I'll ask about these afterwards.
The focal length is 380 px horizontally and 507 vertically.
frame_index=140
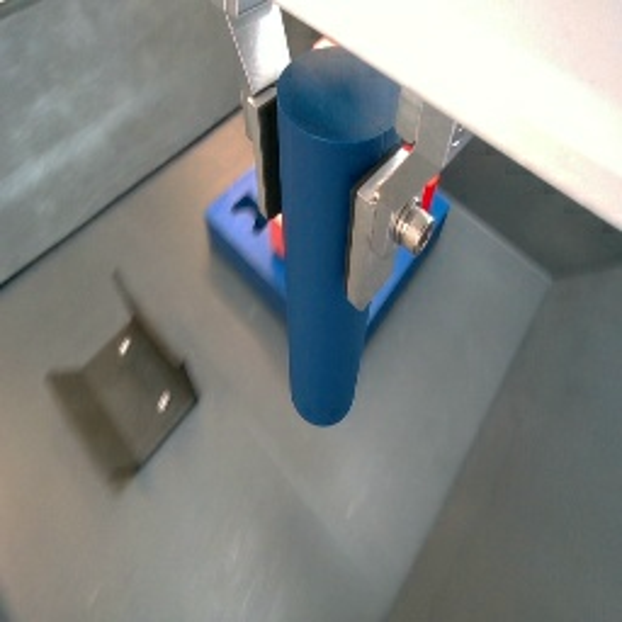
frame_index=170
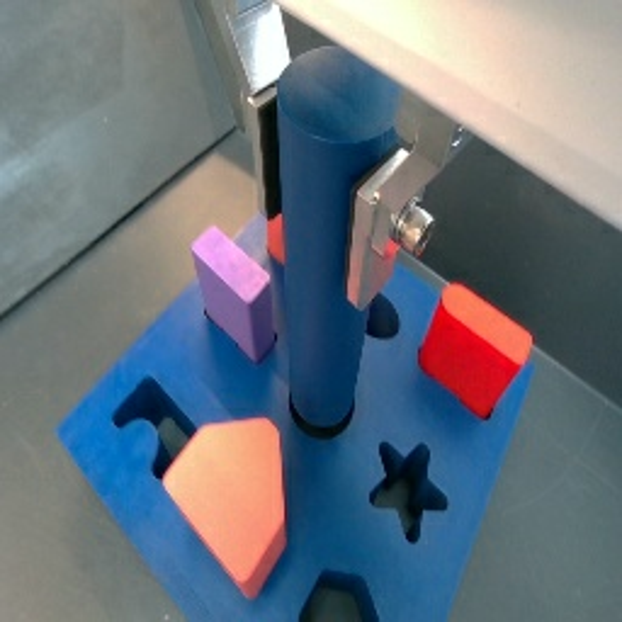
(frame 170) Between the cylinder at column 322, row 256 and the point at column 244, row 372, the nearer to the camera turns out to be the cylinder at column 322, row 256.
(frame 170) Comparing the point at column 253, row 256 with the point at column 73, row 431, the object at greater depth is the point at column 253, row 256.
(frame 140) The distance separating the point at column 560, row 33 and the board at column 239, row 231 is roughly 42.8 centimetres.
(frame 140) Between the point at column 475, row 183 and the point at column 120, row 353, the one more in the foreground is the point at column 120, row 353.
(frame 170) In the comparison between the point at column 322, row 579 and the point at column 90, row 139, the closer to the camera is the point at column 322, row 579.
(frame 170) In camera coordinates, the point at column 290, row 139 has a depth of 11.5 centimetres.
